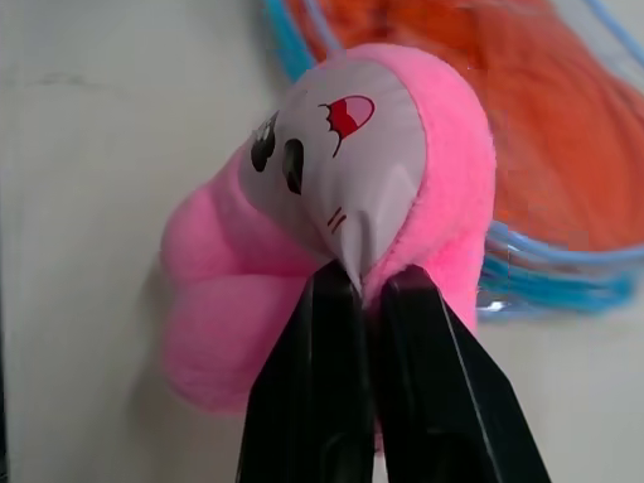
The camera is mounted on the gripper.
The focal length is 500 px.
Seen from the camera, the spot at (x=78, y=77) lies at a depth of 21.8 centimetres.
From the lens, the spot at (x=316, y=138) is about 9.4 centimetres away.
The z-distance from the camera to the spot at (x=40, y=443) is 14.1 centimetres.
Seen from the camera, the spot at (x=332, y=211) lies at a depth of 8.4 centimetres.
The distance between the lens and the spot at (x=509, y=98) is 21.8 centimetres.
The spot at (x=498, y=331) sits 17.5 centimetres from the camera.
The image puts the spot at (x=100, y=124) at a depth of 20.5 centimetres.
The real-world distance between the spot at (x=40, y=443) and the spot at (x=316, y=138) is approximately 11.8 centimetres.
